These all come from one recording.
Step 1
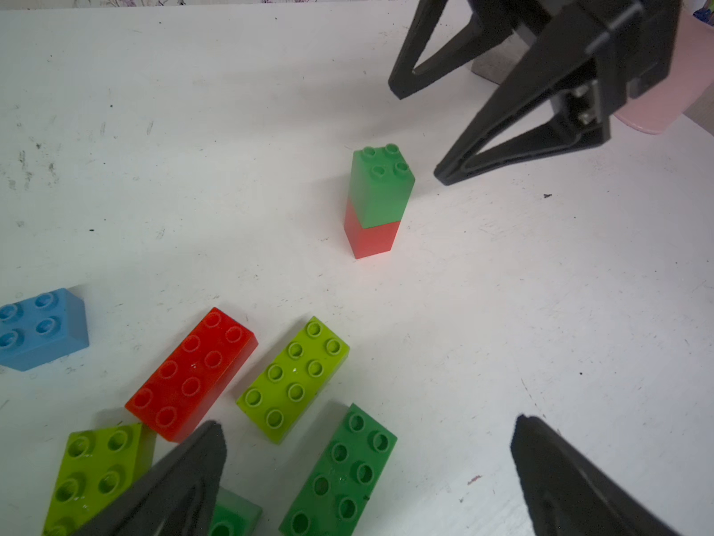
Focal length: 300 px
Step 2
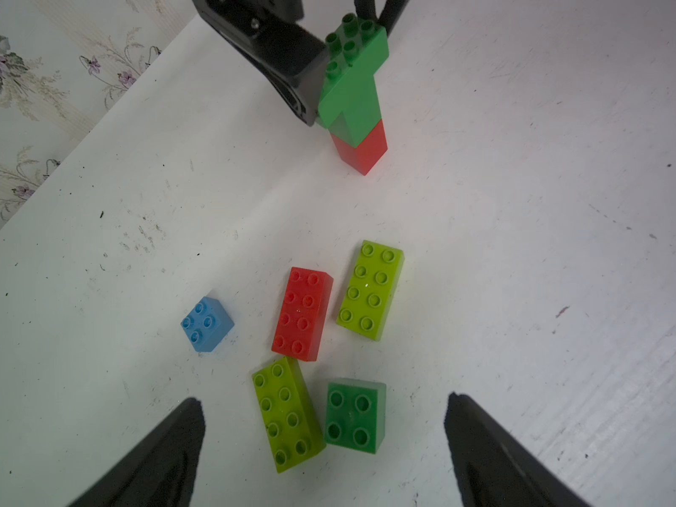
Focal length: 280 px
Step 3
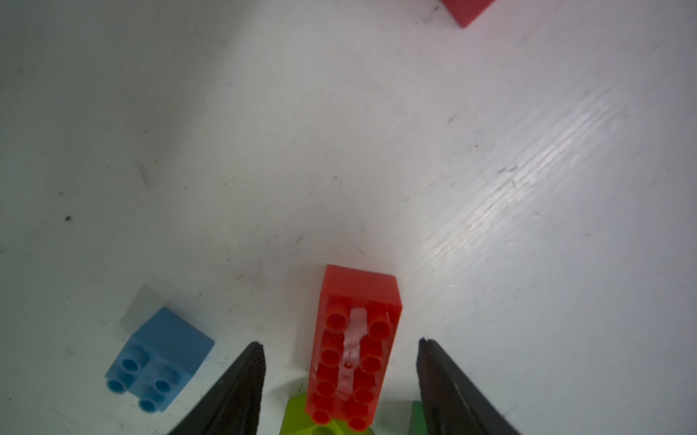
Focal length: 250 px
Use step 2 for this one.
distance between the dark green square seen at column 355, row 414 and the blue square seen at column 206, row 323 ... 144mm.
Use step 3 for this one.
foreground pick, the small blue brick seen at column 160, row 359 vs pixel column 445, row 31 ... Pixel column 445, row 31.
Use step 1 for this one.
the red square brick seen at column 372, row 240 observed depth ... 230mm.
